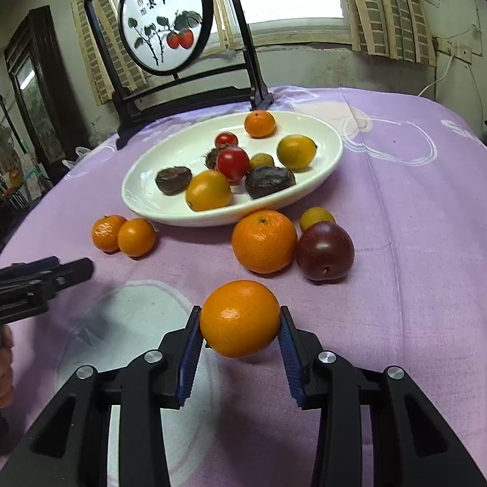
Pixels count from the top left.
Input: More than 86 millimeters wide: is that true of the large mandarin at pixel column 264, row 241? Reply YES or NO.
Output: NO
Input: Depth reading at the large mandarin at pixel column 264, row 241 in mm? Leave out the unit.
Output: 149
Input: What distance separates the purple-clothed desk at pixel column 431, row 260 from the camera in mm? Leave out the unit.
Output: 135
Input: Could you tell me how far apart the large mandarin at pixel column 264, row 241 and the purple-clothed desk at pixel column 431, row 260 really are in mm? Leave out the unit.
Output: 131
